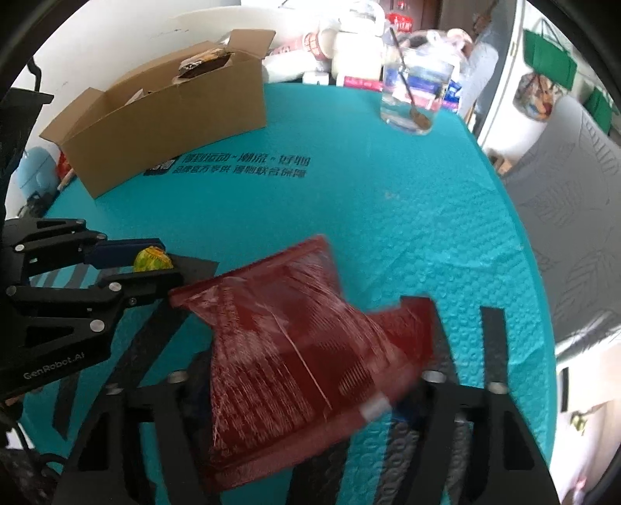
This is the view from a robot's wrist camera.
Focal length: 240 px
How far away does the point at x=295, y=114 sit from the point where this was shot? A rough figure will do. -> 10 inches
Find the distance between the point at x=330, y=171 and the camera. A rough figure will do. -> 8 inches
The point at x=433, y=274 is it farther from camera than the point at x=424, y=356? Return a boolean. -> true
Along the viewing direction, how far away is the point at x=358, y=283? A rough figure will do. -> 5 inches
